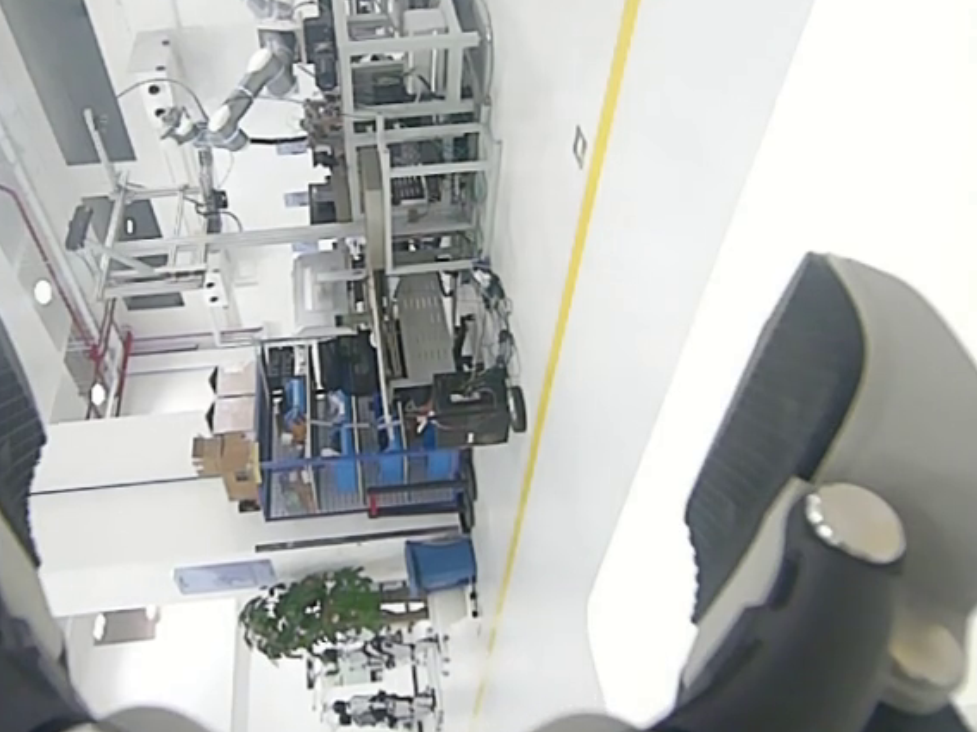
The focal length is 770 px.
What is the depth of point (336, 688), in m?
6.481
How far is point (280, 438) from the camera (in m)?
5.527
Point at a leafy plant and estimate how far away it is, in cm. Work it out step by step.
Location: (326, 605)
Edge pixels: (244, 635), (378, 589)
Span in the image = sqrt((378 - 244)**2 + (635 - 589)**2) = 142 px
Real span ~ 105.2 cm
Depth = focal length * real span / span in the image = 770 * 105.2 / 142 = 570.5 cm
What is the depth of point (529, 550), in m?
4.071
